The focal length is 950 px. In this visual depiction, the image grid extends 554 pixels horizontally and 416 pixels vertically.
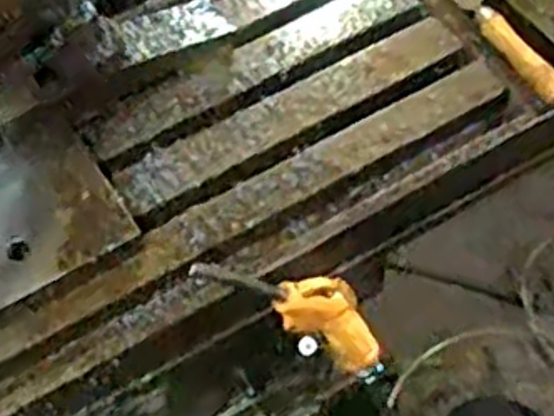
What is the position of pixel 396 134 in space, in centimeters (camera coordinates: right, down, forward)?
(7.5, -4.6, 59.7)

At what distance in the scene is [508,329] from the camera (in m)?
1.48

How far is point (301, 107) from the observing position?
61.9cm

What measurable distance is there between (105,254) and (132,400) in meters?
0.09

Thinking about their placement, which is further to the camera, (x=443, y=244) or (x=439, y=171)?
(x=443, y=244)

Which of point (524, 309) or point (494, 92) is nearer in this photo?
point (494, 92)

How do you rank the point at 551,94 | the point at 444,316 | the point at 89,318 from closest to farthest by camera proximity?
the point at 89,318, the point at 551,94, the point at 444,316

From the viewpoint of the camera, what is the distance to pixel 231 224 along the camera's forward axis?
56.9cm

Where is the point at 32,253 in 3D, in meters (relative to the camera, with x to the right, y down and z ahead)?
(-0.141, 0.026, 0.543)

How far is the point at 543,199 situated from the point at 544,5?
963 mm

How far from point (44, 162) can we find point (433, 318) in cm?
99.8

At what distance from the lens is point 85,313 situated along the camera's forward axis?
549 millimetres

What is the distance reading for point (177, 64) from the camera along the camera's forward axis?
2.090 feet

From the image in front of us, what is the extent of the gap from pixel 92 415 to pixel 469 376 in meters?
0.82

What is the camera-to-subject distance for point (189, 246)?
22.23 inches

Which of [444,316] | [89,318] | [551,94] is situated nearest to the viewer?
[89,318]

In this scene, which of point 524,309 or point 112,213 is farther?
point 524,309

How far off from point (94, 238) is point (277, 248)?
0.359 ft

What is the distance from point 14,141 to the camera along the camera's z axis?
0.58 meters

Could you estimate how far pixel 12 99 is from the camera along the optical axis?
1.887 ft

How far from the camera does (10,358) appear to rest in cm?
53.5

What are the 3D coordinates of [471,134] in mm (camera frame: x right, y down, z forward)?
(125, -47, 613)

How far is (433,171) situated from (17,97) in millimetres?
259
